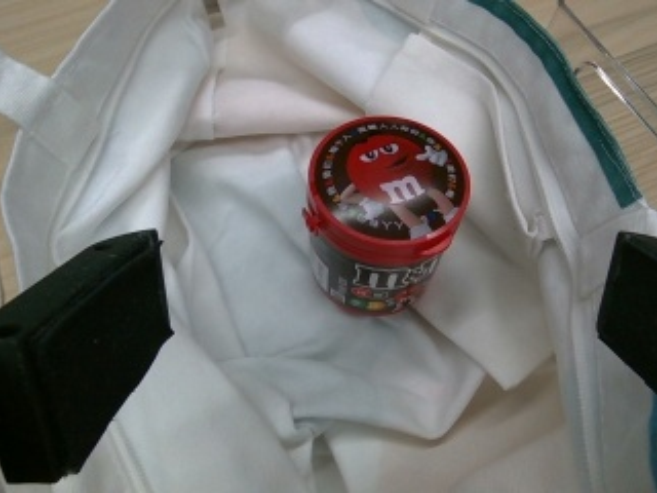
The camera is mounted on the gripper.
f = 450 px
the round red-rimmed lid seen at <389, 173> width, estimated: 0.062 m.
